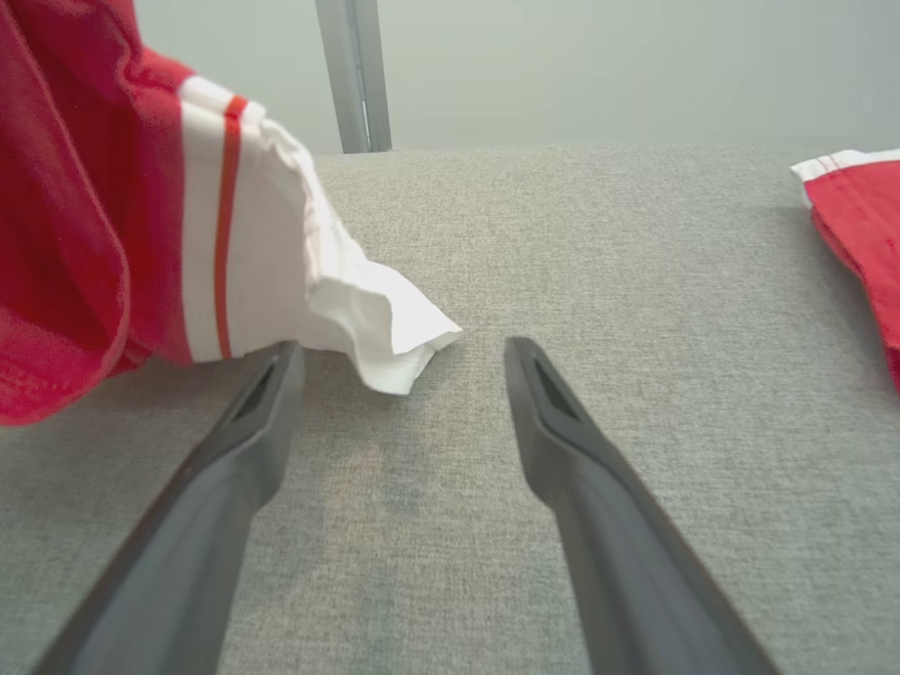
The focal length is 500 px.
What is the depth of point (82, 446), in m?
0.189
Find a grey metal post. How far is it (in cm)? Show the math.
Pixel: (347, 49)
Edge pixels: (324, 51), (381, 45)
Size in the image = sqrt((381 - 324)**2 + (51 - 45)**2) = 57 px
Actual size ~ 6.9 cm
Depth = focal length * actual size / size in the image = 500 * 6.9 / 57 = 60.5 cm
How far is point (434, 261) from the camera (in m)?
0.251
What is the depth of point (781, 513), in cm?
14.6
